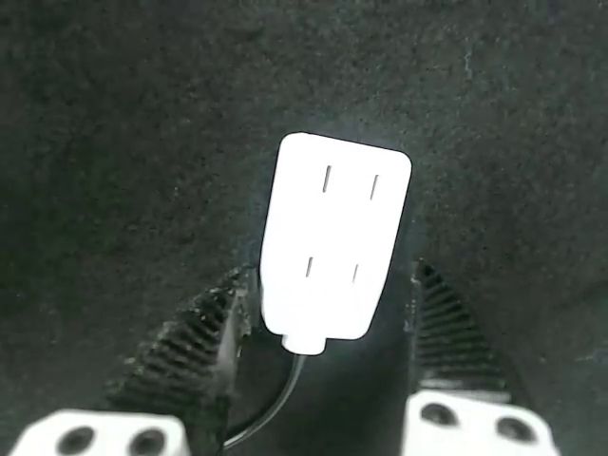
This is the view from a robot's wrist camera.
- the surface at (533, 271) vs the surface at (19, 44) closest: surface at (19, 44)
- the white outlet block @ (335, 237) distance from lens (meters): 0.108
- the surface at (82, 169) depth (from camera) (meters): 0.113
- measured depth of the surface at (488, 75) (meters): 0.121
- distance from camera to the surface at (423, 21) (meters): 0.116
- depth reading for the surface at (389, 356) (meters): 0.132
